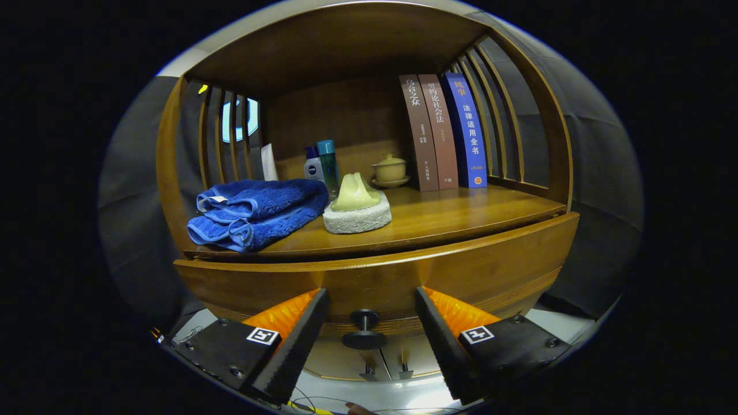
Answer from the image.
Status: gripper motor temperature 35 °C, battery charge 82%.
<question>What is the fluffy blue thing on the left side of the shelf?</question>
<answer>It is a folded blue towel.</answer>
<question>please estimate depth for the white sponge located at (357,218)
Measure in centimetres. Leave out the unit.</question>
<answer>17.4</answer>
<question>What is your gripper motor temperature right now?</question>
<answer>My gripper motor temperature is 35 °C.</answer>
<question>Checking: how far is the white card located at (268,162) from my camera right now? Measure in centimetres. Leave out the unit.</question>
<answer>37.8</answer>
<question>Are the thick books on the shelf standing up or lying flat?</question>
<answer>Standing upright</answer>
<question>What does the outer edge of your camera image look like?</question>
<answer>Black, around a round fisheye view</answer>
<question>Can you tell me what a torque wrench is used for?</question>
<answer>A torque wrench is used to tighten a bolt or nut to a set torque.</answer>
